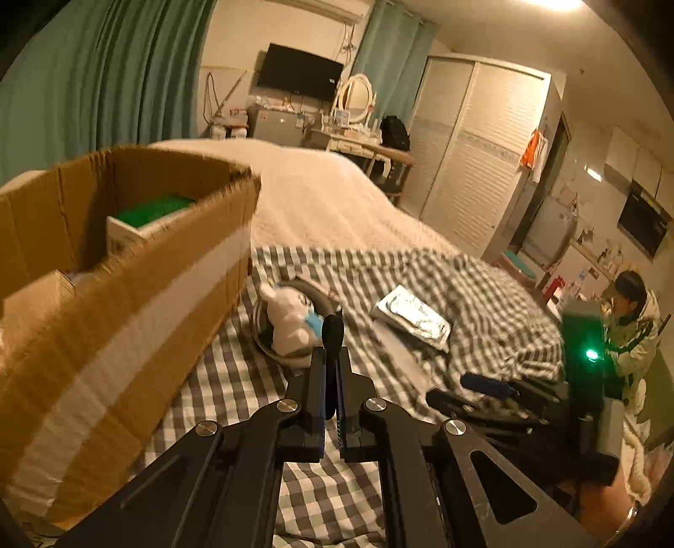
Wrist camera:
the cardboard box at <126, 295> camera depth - 3.1 in
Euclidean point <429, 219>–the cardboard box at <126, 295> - 106.7 in
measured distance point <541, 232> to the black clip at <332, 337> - 130.4 in
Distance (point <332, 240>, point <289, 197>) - 4.8 in
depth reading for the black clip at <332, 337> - 4.6 in
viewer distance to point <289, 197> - 17.4 in
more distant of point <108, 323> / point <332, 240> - point <332, 240>
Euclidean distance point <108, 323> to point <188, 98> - 91.6 in
